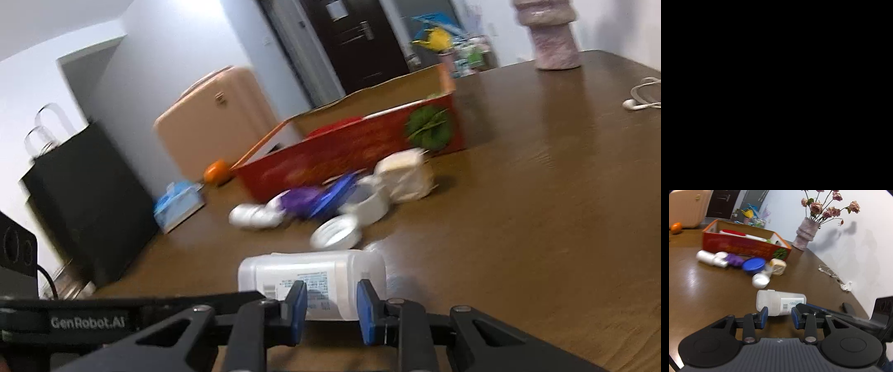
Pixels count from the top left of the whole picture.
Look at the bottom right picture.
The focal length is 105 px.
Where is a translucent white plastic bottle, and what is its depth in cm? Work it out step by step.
Position in the image: (779, 302)
Edge pixels: (780, 315), (782, 291)
Span in pixels = sqrt((782 - 780)^2 + (315 - 291)^2) = 24 px
Real span ≈ 3.9 cm
Depth = focal length * real span / span in pixels = 105 * 3.9 / 24 = 17.1 cm
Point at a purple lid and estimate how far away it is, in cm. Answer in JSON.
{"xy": [734, 259], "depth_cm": 25.8}
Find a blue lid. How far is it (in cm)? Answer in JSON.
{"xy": [753, 264], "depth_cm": 28.1}
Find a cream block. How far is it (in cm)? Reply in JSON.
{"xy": [778, 266], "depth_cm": 32.0}
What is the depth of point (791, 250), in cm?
38.9
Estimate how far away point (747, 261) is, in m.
0.302
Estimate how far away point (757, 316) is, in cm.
10.2
